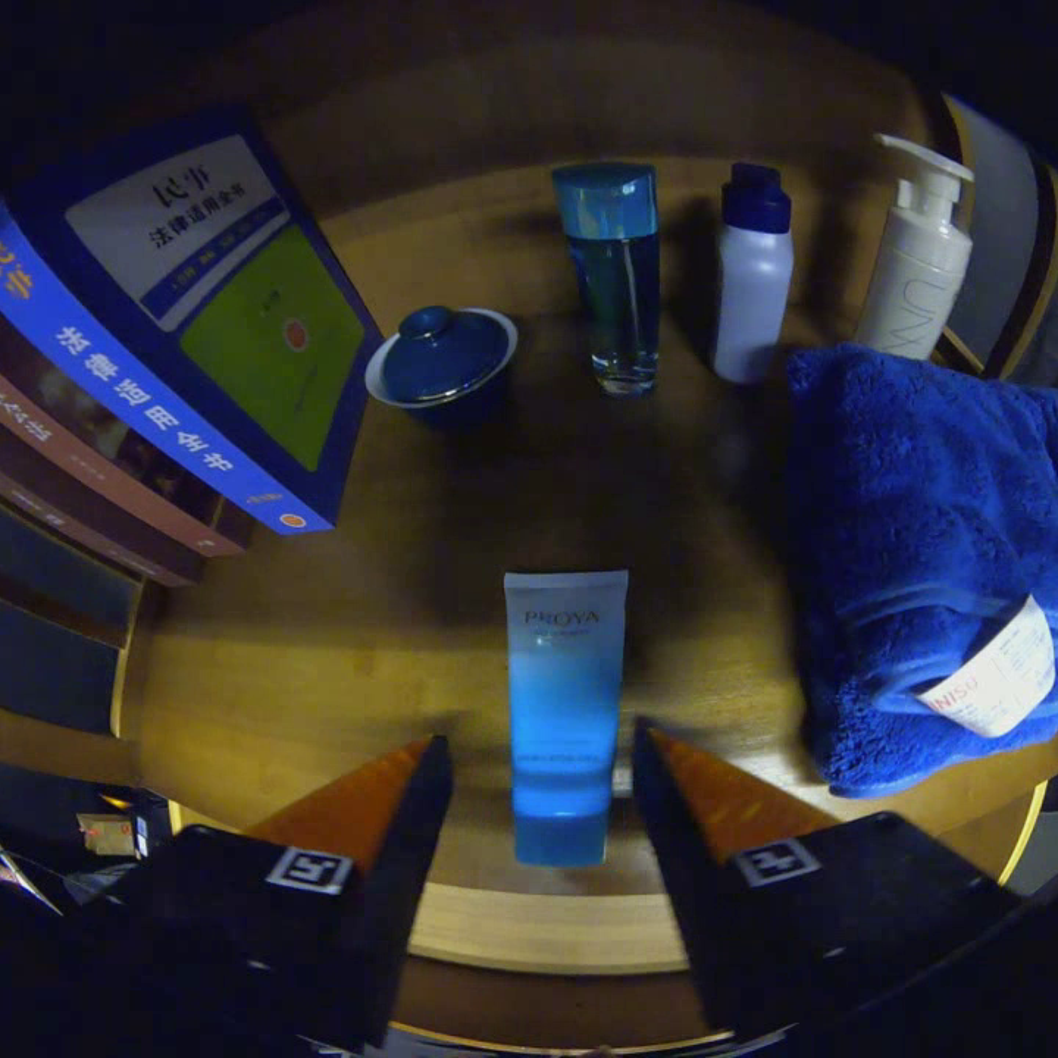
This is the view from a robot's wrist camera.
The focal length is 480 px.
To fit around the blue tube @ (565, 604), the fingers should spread 3.7 cm.
